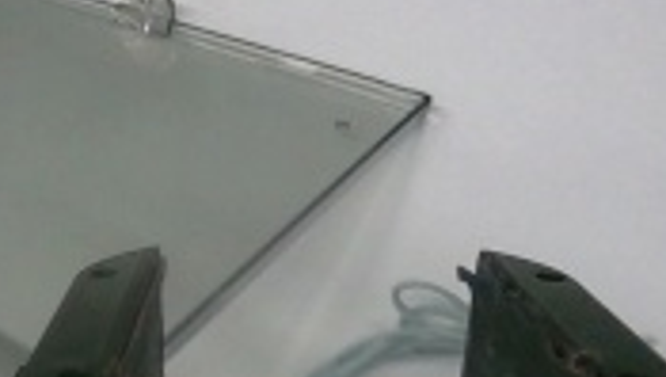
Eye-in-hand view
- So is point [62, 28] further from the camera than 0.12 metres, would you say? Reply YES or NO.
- YES
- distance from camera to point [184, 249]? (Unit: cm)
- Looks like 18.9 centimetres.
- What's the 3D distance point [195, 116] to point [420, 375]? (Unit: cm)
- Approximately 9.4 centimetres.
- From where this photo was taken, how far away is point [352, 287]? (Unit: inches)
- Estimated at 7.0 inches.
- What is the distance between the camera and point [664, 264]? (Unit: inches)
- Maybe 6.9 inches.
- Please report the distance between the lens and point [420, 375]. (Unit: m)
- About 0.163 metres.
